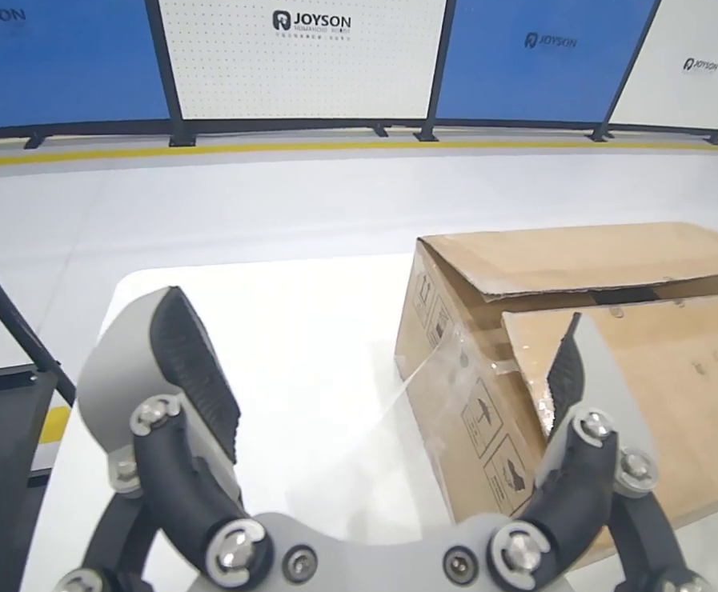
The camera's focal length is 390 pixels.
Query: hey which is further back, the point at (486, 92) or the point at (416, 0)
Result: The point at (486, 92), it's more distant.
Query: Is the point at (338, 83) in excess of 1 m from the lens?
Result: Yes
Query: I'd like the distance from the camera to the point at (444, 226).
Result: Depth: 1.76 m.
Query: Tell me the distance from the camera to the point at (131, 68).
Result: The depth is 1.89 m.
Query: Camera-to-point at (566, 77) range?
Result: About 2.39 m from the camera.
